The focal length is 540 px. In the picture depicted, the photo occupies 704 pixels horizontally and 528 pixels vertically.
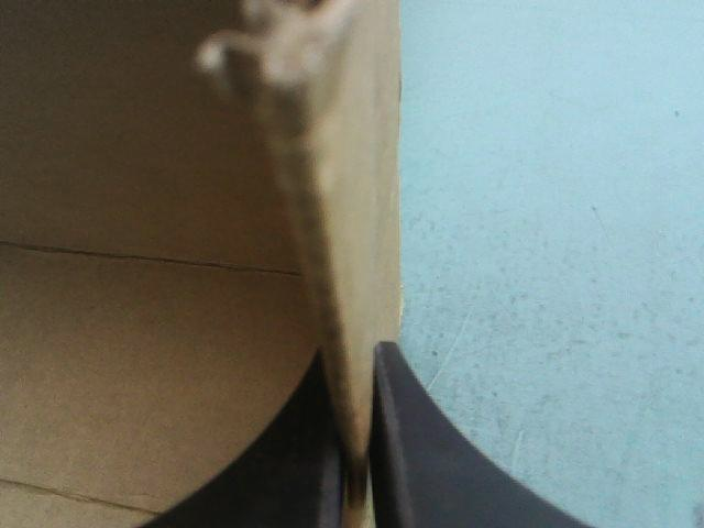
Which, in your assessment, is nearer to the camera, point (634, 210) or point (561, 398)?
point (561, 398)

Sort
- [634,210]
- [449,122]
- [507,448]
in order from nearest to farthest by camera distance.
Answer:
1. [507,448]
2. [634,210]
3. [449,122]

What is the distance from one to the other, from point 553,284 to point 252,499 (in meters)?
0.234

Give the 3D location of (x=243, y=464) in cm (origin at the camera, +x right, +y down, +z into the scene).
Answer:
(-1.4, 3.1, 7.4)

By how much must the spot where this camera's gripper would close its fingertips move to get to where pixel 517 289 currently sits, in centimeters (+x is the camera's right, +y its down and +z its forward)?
(8.1, -0.7, 14.7)

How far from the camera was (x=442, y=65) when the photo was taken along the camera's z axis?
353mm

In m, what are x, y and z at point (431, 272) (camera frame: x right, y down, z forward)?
(0.041, 0.017, 0.277)

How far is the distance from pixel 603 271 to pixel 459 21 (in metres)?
0.200

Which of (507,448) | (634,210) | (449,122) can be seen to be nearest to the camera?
(507,448)

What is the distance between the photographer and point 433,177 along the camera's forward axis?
30.7 cm

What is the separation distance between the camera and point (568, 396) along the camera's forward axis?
0.792 feet

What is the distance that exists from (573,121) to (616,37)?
8.2cm

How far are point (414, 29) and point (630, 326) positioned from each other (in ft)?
0.770

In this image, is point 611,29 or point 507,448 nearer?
point 507,448

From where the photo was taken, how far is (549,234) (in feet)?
0.930

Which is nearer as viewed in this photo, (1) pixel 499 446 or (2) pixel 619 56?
(1) pixel 499 446

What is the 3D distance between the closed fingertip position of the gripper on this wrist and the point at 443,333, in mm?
145

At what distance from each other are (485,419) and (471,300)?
0.185 feet

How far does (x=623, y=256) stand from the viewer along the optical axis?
0.275 meters

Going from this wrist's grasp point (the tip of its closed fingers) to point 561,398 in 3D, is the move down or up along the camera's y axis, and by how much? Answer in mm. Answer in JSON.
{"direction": "down", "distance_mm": 39}

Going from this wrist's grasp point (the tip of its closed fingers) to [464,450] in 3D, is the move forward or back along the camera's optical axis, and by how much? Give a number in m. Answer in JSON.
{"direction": "back", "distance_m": 0.044}

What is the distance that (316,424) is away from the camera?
0.085 m

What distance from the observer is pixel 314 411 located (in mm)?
88

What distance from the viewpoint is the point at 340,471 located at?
73mm

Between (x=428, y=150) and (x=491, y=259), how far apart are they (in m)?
0.078

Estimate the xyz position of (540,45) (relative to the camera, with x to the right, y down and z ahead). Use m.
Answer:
(0.123, -0.125, 0.357)

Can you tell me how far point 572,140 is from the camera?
1.033 feet
